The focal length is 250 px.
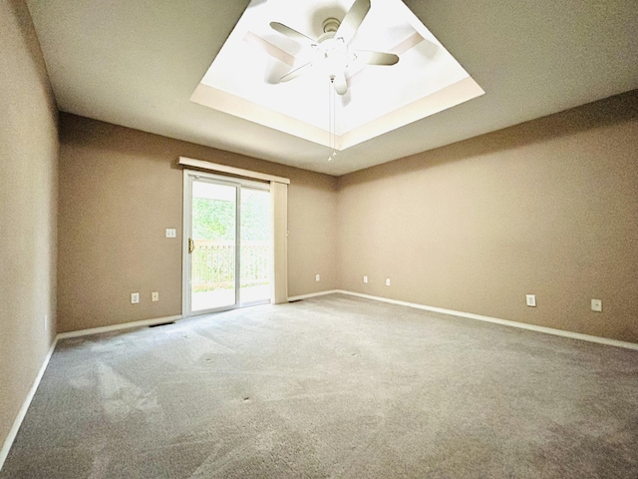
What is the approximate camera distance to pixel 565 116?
272 centimetres

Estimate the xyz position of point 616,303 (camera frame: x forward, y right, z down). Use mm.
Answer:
(2445, 2872, 621)

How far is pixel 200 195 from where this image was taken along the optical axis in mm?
3645

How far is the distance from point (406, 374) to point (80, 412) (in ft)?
6.89

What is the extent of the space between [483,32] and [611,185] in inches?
82.1

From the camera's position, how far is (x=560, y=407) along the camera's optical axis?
151cm

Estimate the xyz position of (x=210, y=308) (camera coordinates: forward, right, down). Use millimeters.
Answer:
(3650, -1558, 998)

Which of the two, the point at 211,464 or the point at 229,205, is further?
the point at 229,205

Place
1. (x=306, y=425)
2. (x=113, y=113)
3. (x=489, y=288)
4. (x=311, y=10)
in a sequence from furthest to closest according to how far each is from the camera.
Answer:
(x=489, y=288) → (x=113, y=113) → (x=311, y=10) → (x=306, y=425)

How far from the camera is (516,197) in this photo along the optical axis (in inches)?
120

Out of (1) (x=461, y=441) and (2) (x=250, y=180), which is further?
(2) (x=250, y=180)

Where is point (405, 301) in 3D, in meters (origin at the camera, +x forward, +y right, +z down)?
(4.16, 1.41, 1.02)

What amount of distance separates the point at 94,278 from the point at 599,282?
17.5 ft

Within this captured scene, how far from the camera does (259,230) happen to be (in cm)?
432

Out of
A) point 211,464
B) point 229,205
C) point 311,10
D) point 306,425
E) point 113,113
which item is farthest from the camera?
point 229,205

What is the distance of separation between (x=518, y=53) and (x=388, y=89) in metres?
1.39

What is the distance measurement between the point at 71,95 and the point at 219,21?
185 cm

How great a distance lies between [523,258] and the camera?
2988 mm

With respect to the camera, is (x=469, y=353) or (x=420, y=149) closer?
(x=469, y=353)

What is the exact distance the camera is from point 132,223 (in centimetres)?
307

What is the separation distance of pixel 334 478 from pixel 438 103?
10.5ft

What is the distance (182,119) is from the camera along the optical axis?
288 cm

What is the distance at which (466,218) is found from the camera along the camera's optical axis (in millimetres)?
3480
